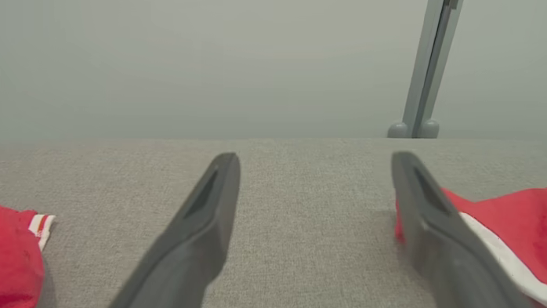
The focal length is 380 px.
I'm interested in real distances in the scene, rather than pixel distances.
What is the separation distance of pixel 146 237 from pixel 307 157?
183mm

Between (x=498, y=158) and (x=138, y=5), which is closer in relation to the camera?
(x=498, y=158)

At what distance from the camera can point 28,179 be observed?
1.260ft

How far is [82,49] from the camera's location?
663mm

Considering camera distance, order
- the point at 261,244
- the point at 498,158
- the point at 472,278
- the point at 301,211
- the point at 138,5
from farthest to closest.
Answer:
the point at 138,5, the point at 498,158, the point at 301,211, the point at 261,244, the point at 472,278

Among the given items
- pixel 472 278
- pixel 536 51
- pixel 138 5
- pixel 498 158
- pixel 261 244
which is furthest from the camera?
pixel 536 51

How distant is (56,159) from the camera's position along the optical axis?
1.365 ft

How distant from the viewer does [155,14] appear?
0.64 metres

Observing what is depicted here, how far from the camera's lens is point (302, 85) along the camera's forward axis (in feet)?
2.33

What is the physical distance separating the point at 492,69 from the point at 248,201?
621 millimetres

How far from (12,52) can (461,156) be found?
2.288 feet

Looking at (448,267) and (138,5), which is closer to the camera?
(448,267)

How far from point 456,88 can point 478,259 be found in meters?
0.76

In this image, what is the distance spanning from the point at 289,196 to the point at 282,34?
1.290 feet

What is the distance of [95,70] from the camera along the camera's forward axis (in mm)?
683

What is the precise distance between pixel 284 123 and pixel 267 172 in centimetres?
37.1

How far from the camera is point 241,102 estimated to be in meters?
0.72

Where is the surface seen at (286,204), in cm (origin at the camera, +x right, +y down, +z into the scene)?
(1.3, 4.5, 34.1)

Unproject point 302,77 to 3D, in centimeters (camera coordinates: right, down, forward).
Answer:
(5.4, -14.0, 70.3)

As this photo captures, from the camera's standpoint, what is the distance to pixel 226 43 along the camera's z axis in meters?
0.67

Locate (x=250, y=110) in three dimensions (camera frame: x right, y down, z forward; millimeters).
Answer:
(-41, -83, 733)

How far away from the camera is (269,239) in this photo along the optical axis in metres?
0.30

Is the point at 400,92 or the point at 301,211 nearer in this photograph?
the point at 301,211
